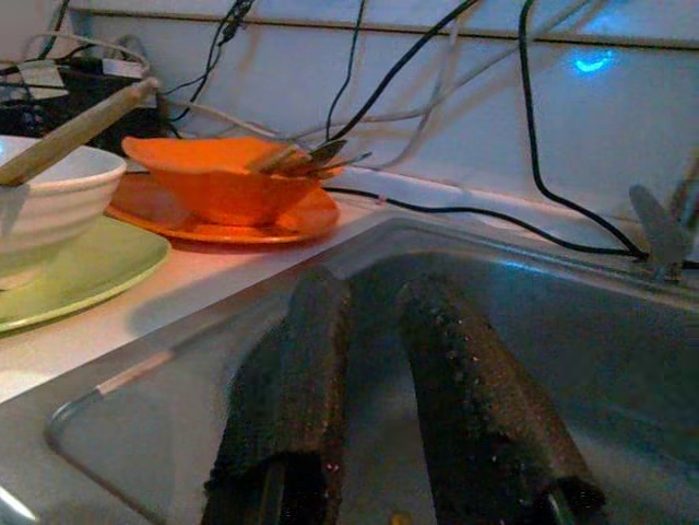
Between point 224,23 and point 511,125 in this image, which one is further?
point 224,23

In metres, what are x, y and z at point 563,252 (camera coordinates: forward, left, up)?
(0.445, -0.219, 0.007)

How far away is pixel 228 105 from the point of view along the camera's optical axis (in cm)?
62.6

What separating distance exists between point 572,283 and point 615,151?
0.476 ft

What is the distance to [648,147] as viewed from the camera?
41.2 cm

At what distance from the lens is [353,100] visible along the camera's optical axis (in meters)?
0.52

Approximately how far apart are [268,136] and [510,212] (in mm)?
328

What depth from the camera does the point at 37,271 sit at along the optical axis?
0.25m

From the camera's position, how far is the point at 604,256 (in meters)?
0.44

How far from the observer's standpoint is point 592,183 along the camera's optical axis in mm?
443

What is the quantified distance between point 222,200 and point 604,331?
350 millimetres

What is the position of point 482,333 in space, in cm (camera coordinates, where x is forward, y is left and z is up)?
(7.2, -2.2, -1.2)

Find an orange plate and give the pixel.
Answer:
[227,233]

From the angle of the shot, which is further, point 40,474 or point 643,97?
point 643,97

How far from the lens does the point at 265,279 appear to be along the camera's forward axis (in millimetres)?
305

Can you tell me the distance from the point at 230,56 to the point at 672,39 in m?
0.51

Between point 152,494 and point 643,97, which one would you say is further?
point 643,97

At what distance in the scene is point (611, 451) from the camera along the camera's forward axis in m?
0.40
